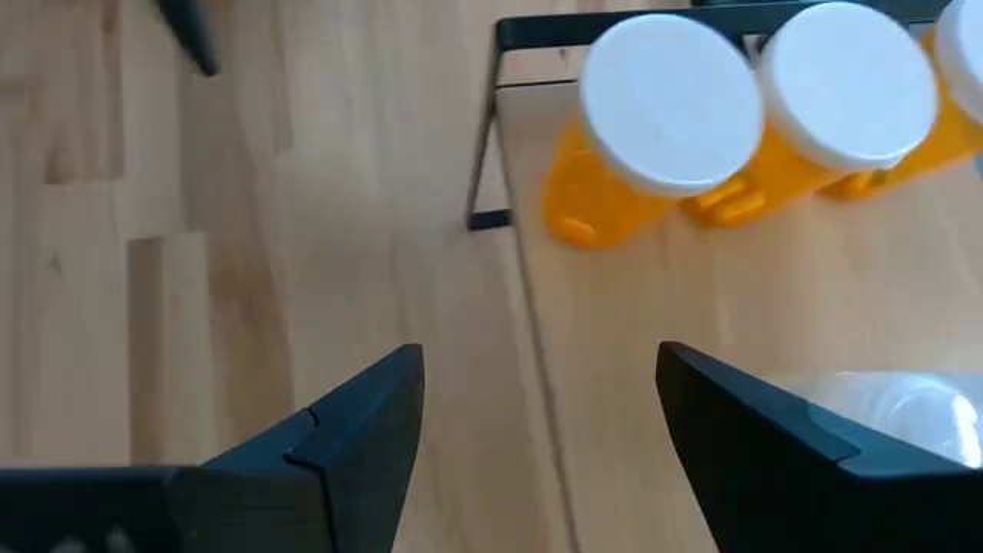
**Question:** If the image were flipped left-to-right, on which side of the white cap at (670,99) would the small orange bottle at (954,40) be, right or left?
**Answer:** left

**Question:** Assuming grippers parked at each side edge of the image and the closer one picks things up, will the left gripper pick up the small orange bottle at (954,40)?
**Answer:** no

**Question:** If this photo were rotated 180 degrees, would the white cap at (670,99) end up right of centre?
**Answer:** no

